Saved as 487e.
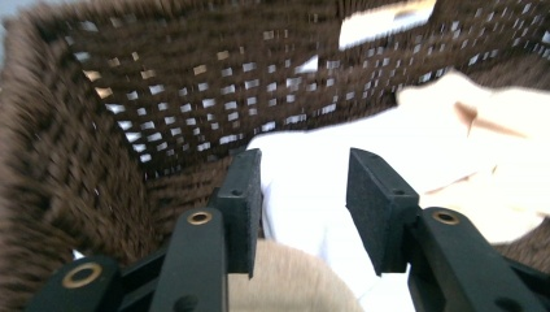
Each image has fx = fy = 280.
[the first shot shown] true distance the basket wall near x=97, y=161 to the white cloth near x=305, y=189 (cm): 10.7
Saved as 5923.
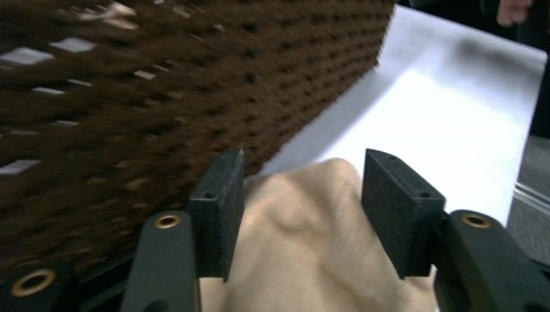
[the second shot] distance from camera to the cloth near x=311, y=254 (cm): 14.5
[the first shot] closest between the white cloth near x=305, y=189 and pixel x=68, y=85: pixel x=68, y=85
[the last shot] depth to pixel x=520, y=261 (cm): 5.3
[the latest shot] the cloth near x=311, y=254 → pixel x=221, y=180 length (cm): 8.4
